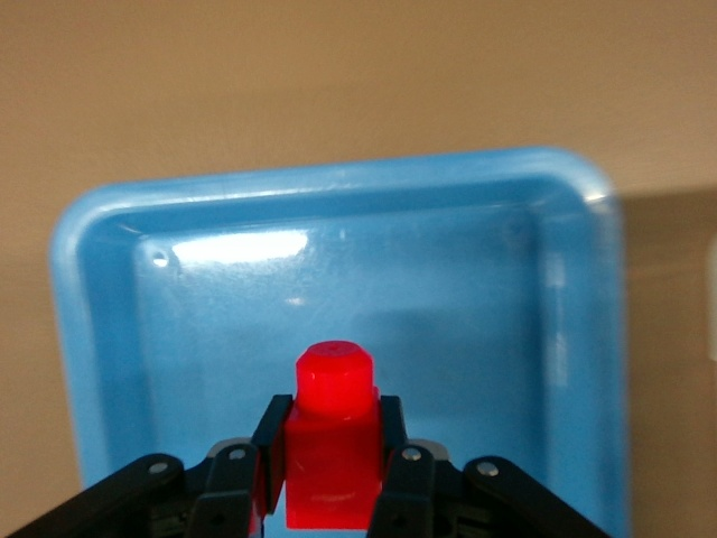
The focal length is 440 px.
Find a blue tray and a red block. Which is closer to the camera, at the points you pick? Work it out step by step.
Blue tray: at (466, 266), depth ~ 22.8 cm
Red block: at (332, 426), depth ~ 13.8 cm
Comparison: 13.8 < 22.8
Closer: red block
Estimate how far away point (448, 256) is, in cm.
22.8
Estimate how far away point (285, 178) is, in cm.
19.9
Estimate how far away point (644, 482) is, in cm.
24.0
